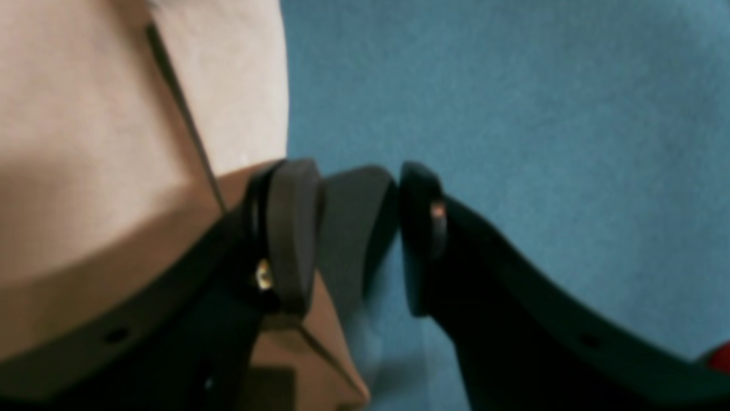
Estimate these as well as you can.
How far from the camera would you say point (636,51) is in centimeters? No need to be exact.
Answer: 12 centimetres, roughly.
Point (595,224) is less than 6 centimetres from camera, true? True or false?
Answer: False
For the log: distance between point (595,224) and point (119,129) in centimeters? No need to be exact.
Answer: approx 16 centimetres
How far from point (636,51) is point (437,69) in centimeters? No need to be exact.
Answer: Straight line: 7 centimetres.
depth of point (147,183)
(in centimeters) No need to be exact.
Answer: 11 centimetres from the camera.
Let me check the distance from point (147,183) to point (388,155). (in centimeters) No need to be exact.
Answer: I'd say 8 centimetres.
